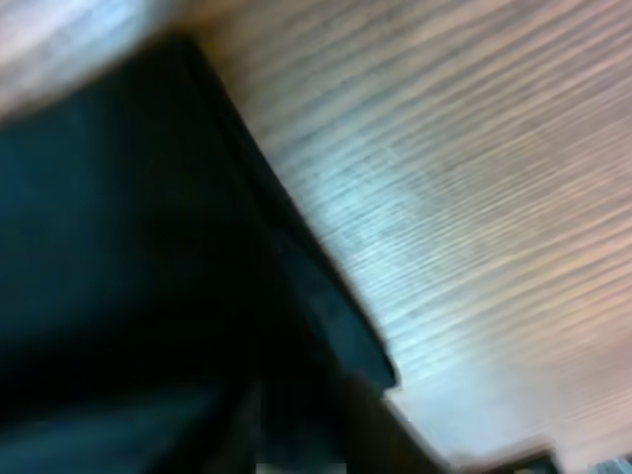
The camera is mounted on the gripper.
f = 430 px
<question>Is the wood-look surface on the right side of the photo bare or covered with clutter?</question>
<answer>The wood-look surface on the right is mostly bare.</answer>
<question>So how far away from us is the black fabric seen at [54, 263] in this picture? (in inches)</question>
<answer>5.4 in, roughly.</answer>
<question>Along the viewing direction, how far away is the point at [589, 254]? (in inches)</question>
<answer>I'd say 7.3 in.</answer>
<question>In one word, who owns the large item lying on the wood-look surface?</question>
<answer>Unknown</answer>
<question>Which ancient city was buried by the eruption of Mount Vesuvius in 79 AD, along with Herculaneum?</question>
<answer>Pompeii</answer>
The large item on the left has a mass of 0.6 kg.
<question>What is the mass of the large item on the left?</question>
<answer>0.6 kg</answer>
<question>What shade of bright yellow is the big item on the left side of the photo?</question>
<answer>It's not yellow; it's very dark, nearly black.</answer>
